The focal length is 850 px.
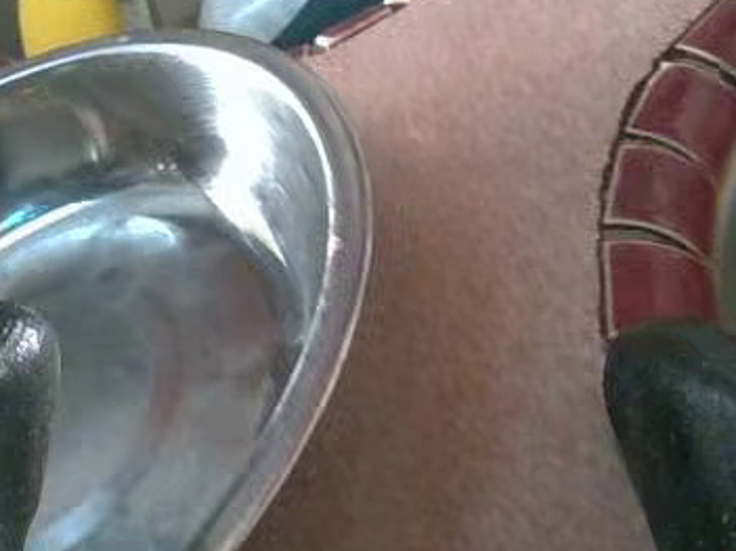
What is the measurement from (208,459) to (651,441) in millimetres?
68

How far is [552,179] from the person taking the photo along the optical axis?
13.9 centimetres

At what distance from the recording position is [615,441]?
0.351 feet

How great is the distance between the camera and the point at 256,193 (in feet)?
0.502

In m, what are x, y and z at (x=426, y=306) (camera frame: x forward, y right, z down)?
(0.131, 0.009, 0.005)

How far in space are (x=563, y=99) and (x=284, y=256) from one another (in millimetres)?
56

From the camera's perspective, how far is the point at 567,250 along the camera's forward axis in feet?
0.422

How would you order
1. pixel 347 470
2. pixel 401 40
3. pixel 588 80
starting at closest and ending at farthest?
pixel 347 470 → pixel 588 80 → pixel 401 40

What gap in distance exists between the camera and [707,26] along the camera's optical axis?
151 millimetres

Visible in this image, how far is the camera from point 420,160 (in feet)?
0.506

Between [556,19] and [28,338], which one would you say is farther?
[556,19]

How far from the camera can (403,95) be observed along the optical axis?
0.554 feet

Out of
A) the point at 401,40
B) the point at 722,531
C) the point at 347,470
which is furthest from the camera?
the point at 401,40

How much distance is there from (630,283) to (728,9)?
0.061 m

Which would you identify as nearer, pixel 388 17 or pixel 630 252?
pixel 630 252

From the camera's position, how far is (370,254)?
0.116m

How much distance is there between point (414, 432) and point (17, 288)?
0.102 metres

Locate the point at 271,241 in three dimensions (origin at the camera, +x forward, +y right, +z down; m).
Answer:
(0.150, -0.018, -0.006)

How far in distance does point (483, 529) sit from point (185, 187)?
9.4 cm

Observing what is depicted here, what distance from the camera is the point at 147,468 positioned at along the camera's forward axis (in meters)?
0.134

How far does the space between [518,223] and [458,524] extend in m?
0.050

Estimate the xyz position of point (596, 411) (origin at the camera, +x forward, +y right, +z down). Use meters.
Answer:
(0.110, 0.029, 0.017)

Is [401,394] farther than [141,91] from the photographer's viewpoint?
No
